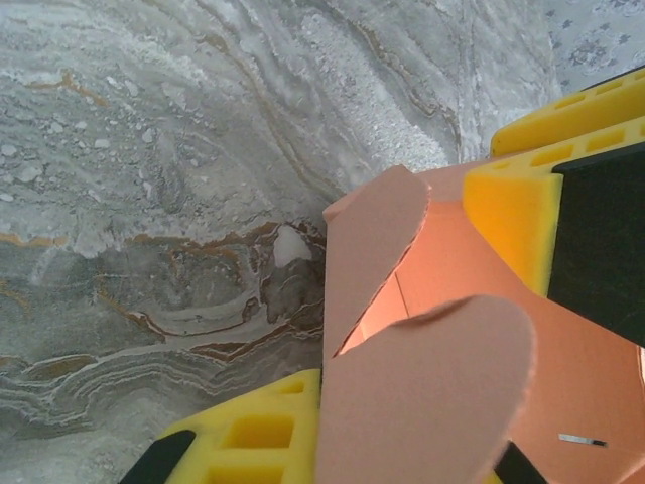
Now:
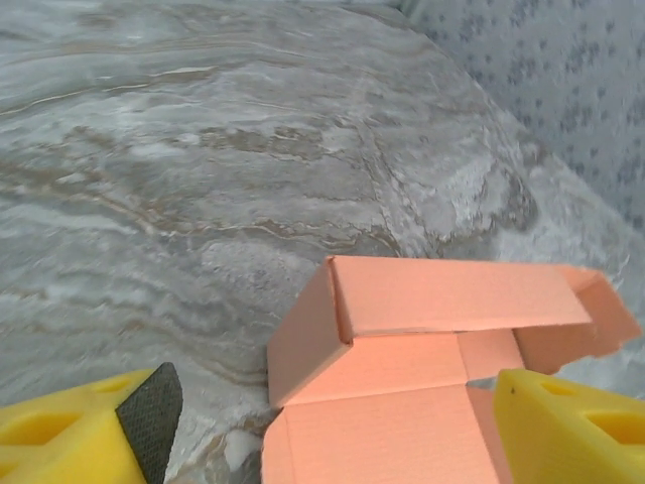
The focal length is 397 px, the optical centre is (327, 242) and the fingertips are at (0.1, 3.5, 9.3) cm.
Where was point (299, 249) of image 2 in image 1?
[389, 83]
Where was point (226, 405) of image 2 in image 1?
[287, 196]
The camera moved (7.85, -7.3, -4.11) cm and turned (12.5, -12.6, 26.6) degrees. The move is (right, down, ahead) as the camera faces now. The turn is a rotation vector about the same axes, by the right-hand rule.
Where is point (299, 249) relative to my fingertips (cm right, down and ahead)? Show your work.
Match in image 1: (389, 83)
Lens distortion: small
Corrected for the turn = (389, 83) rotated by (-12.5, 12.6, -26.6) degrees = (414, 140)
Parallax in x = 414 - 299 = 115 px
Pixels from centre = 414 - 327 = 87 px
Depth = (focal length × move right - pixels from centre × move ahead) / parallax = (397 × 7.85 - 87 × (-4.11)) / 115 = (3116.45 - (-357.57)) / 115 = 3474.02 / 115 = 30.2 cm
Right of the camera = (x - centre x) × depth / focal length = (299 - 327) × 30.2 / 397 = -2.1 cm
Down from the camera = (y - centre y) × depth / focal length = (249 - 242) × 30.2 / 397 = 0.5 cm
From the fingertips = (right, down, depth) - fingertips = (-2.1, 0.5, 30.2) - (0.1, 3.5, 9.3) = (-2.2, -3.0, 20.9) cm
Between the fingers? no
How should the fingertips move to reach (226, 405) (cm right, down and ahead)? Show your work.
Match in image 1: (287, 196)
Lens distortion: small
Corrected for the turn = (287, 196) rotated by (-12.5, 12.6, -26.6) degrees = (375, 283)
Parallax in x = 375 - 226 = 149 px
Pixels from centre = 375 - 327 = 48 px
Depth = (focal length × move right - pixels from centre × move ahead) / parallax = (397 × 7.85 - 48 × (-4.11)) / 149 = (3116.45 - (-197.28)) / 149 = 3313.73 / 149 = 22.2 cm
Right of the camera = (x - centre x) × depth / focal length = (226 - 327) × 22.2 / 397 = -5.6 cm
Down from the camera = (y - centre y) × depth / focal length = (405 - 242) × 22.2 / 397 = 9.1 cm
From the fingertips = (right, down, depth) - fingertips = (-5.6, 9.1, 22.2) - (0.1, 3.5, 9.3) = (-5.7, 5.6, 12.9) cm
Between the fingers? no
